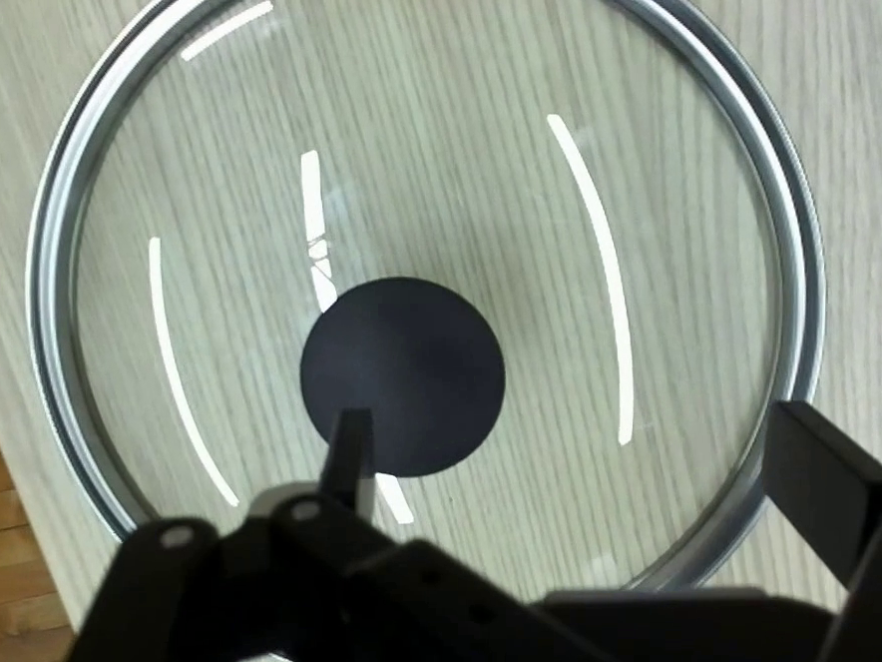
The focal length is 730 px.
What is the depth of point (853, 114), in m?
0.247
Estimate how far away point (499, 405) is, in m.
0.205
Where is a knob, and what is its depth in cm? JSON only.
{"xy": [402, 375], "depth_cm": 20.3}
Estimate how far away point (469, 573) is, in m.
0.093
